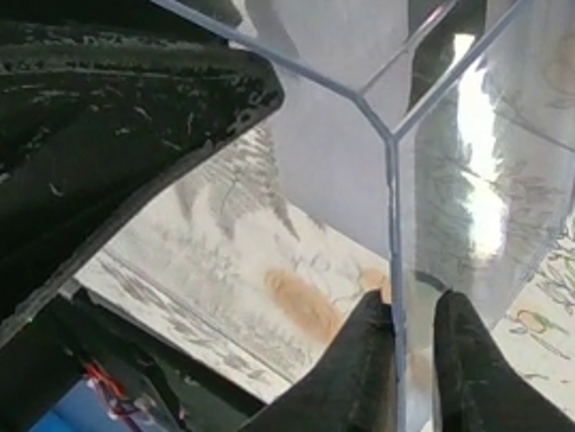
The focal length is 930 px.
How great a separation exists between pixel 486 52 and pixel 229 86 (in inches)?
1.90

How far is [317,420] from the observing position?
0.09 metres

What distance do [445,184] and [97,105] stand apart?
0.182 ft

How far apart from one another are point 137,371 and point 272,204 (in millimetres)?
277

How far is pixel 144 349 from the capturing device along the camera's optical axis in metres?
0.53

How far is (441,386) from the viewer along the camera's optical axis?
102mm

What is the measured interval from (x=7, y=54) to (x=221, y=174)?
167mm

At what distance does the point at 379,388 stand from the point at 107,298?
1.397 feet

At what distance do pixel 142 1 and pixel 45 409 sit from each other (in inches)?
17.89

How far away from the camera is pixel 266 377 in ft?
1.37

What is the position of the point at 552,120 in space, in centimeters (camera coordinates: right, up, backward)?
(4.6, 1.7, -15.6)

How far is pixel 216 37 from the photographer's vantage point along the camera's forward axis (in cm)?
16.1

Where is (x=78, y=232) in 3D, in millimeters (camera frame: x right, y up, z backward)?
(-34, -3, -162)

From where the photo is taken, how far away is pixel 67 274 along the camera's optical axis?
164mm

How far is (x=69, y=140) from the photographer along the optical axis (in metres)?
0.15

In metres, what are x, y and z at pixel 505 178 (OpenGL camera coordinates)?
(0.038, 0.006, -0.156)

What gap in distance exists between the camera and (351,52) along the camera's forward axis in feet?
0.46

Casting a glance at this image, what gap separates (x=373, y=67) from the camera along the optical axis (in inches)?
5.42
